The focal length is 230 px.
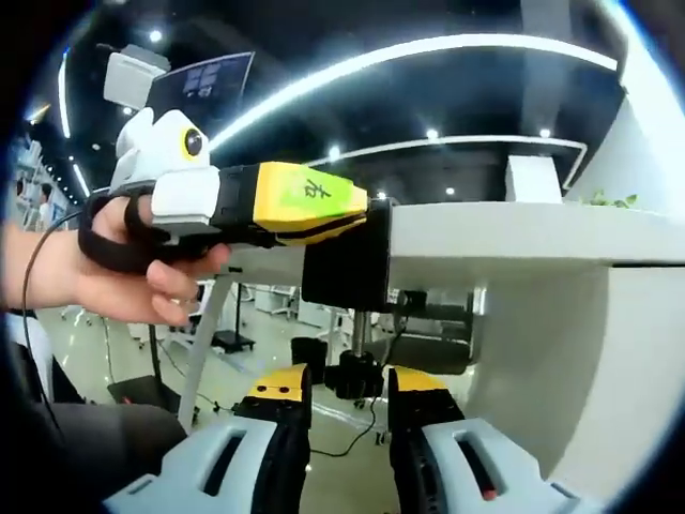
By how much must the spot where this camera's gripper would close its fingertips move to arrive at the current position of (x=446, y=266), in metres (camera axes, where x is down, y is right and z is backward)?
(-0.051, 0.035, 0.021)

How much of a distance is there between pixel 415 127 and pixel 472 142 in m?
0.920

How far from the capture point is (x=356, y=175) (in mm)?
4393

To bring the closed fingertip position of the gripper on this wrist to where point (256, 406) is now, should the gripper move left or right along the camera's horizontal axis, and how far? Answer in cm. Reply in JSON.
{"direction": "left", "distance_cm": 4.7}

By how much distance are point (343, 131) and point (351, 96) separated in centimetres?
73.6

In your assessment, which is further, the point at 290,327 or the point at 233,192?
the point at 290,327

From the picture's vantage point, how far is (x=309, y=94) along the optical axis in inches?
95.14

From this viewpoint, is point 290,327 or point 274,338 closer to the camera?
point 274,338

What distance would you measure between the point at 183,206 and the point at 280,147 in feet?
13.882

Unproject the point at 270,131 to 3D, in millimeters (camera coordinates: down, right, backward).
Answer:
(-2118, -1392, -3164)

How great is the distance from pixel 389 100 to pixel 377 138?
2.780 feet

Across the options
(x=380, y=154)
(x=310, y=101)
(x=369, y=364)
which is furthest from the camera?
(x=380, y=154)

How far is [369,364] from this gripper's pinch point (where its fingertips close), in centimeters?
1.0

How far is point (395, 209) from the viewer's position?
4.11 inches

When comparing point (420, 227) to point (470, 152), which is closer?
point (420, 227)

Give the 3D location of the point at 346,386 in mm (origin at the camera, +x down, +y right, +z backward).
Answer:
(71, -4, -111)

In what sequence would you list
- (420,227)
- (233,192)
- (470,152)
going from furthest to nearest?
(470,152) → (420,227) → (233,192)

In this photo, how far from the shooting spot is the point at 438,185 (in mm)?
4267

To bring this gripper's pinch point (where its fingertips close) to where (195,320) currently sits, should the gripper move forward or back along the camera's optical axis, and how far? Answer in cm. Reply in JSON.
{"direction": "forward", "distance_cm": 131.3}

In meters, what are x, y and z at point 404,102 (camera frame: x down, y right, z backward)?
(-2.025, 0.652, -2.383)

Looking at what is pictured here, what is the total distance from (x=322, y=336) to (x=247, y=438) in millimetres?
2590

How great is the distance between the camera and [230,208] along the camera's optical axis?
7.7 cm

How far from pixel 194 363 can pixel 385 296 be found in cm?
79.8

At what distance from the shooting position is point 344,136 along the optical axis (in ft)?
10.711

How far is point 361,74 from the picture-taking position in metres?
2.023

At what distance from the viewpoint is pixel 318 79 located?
1723 mm

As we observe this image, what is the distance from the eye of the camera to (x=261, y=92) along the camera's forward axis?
89.81 inches
